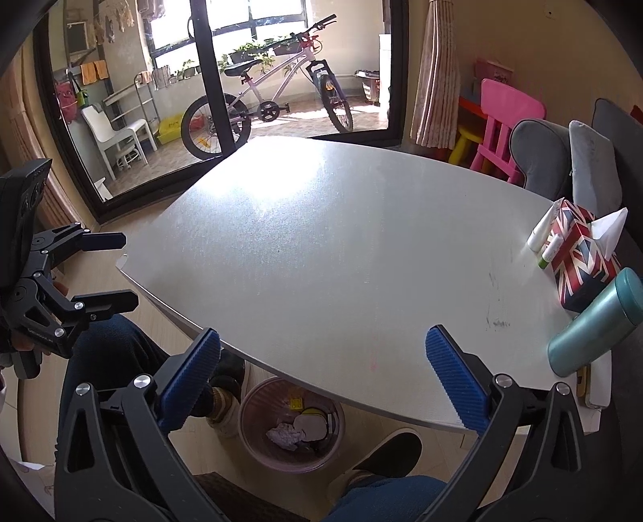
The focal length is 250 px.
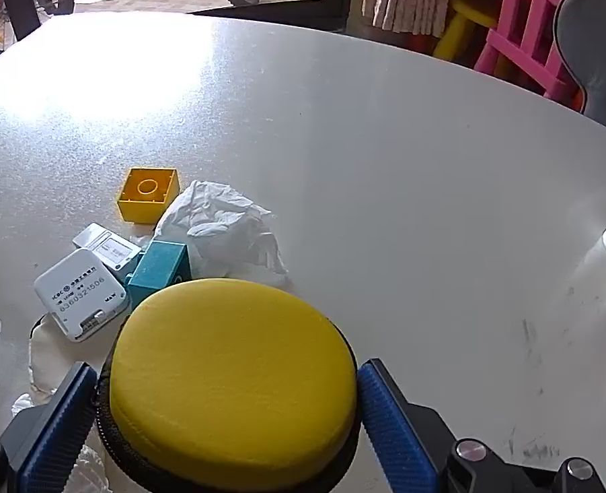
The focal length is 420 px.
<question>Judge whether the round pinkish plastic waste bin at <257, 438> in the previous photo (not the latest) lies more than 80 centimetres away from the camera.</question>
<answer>No</answer>
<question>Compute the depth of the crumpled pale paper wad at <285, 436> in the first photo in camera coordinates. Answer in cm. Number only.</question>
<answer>50</answer>
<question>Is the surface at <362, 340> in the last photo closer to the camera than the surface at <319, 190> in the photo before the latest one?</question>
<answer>Yes</answer>
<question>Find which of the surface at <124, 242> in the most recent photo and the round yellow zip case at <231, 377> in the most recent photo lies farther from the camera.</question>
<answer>surface at <124, 242> in the most recent photo</answer>
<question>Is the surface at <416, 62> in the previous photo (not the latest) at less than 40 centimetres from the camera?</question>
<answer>No</answer>
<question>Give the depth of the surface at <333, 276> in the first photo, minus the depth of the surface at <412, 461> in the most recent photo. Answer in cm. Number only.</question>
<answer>24</answer>
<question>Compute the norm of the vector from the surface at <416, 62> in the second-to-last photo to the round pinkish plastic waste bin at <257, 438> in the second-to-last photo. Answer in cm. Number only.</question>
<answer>178</answer>
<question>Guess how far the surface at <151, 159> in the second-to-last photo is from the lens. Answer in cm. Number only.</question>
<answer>190</answer>
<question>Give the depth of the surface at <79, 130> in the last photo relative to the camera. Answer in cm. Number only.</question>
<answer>31</answer>
